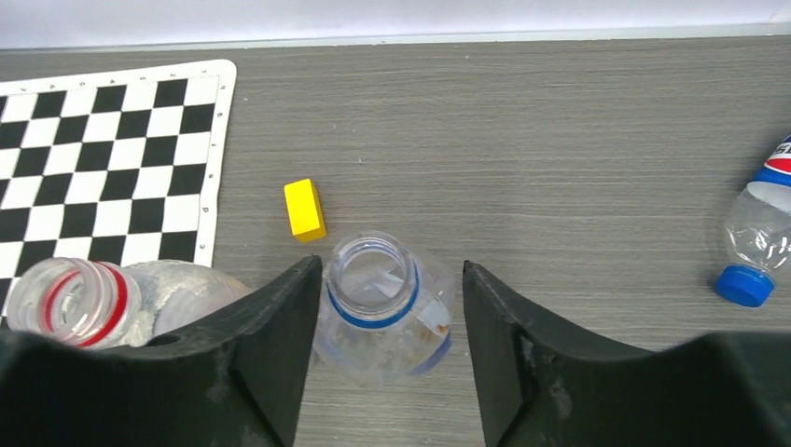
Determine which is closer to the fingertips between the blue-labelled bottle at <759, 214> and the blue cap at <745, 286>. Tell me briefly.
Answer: Should be the blue cap.
